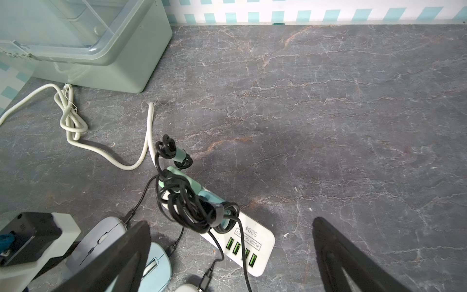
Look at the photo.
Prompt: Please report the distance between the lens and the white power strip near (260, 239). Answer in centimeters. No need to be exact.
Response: Approximately 20 cm

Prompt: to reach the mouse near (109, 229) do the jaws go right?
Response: Nope

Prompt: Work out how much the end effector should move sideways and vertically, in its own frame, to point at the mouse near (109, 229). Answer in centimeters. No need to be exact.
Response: Left: 19 cm, down: 15 cm

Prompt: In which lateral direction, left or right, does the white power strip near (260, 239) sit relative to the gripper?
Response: Right

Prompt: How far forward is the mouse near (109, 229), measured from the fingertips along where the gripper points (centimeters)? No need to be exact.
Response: Approximately 11 cm

